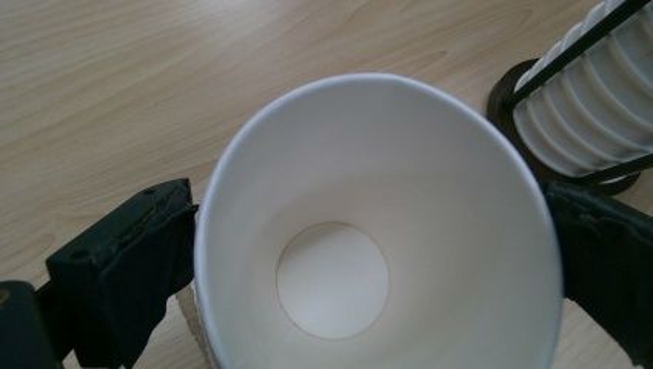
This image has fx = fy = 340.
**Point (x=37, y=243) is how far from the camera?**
about 167 mm

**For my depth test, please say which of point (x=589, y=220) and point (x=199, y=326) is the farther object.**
point (x=199, y=326)

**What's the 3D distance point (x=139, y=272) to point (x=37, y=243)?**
about 148 mm

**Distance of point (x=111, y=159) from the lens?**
about 188 mm

